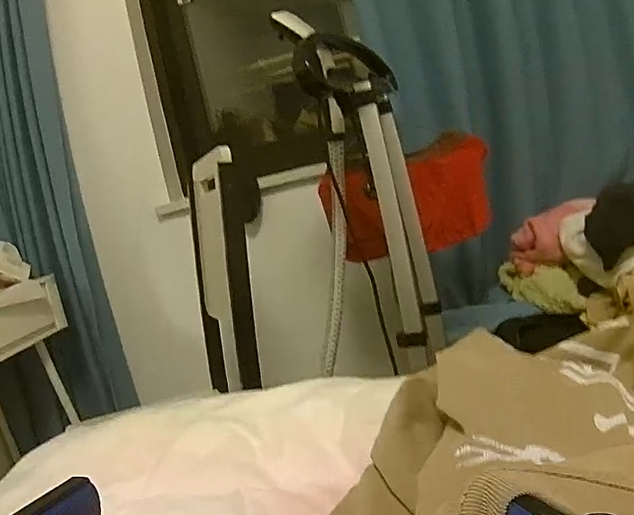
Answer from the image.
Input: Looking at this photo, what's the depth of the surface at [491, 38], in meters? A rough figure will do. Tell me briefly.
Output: Looks like 1.3 m.
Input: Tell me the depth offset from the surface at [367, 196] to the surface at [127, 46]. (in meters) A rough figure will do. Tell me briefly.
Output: It's 0.6 m deeper.
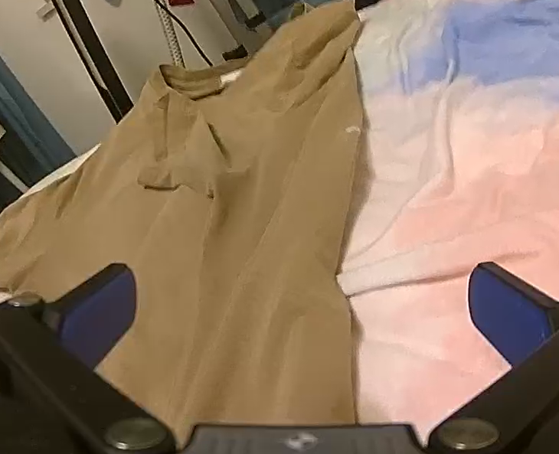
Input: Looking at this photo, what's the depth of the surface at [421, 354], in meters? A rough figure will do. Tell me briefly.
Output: Looks like 0.3 m.
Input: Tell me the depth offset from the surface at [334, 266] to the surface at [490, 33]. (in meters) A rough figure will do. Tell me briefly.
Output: It's 0.1 m deeper.
